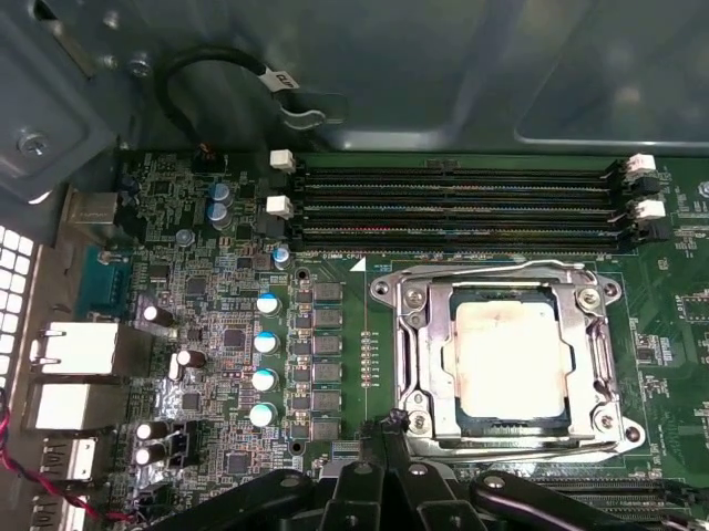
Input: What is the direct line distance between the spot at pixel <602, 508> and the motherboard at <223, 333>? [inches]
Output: 6 inches
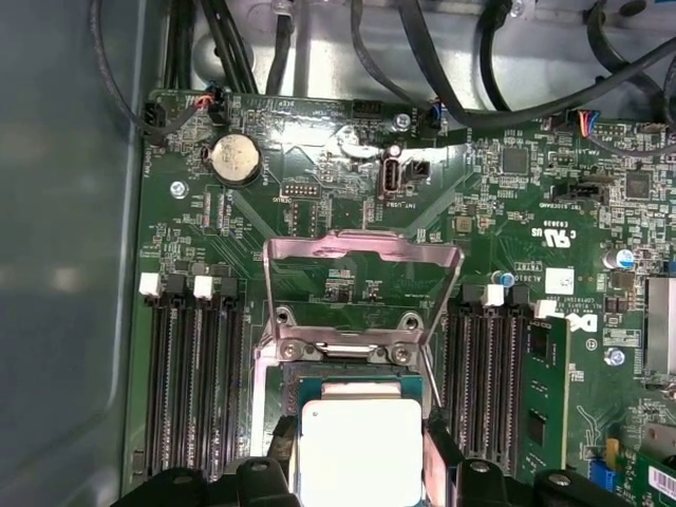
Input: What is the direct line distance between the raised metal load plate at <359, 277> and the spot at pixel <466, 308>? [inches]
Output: 2 inches
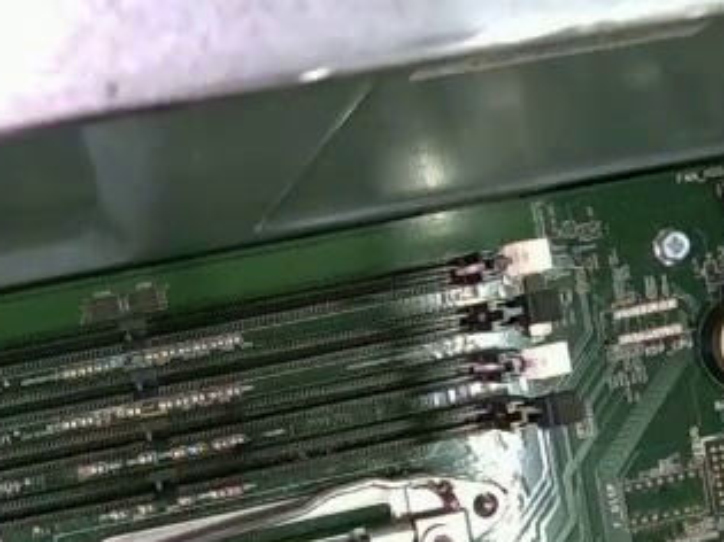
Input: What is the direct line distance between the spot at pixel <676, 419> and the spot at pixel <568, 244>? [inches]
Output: 2 inches
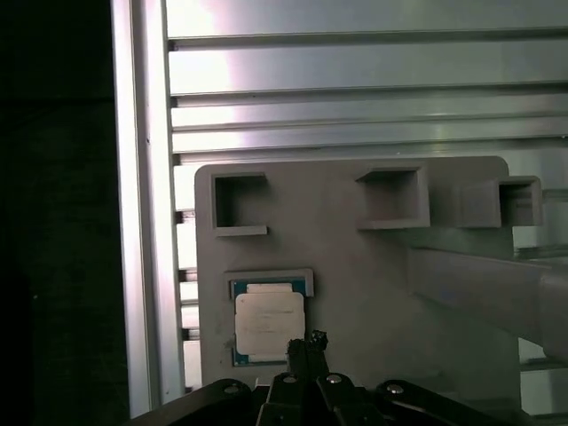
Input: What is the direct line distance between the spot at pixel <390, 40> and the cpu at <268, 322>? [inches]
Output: 8 inches
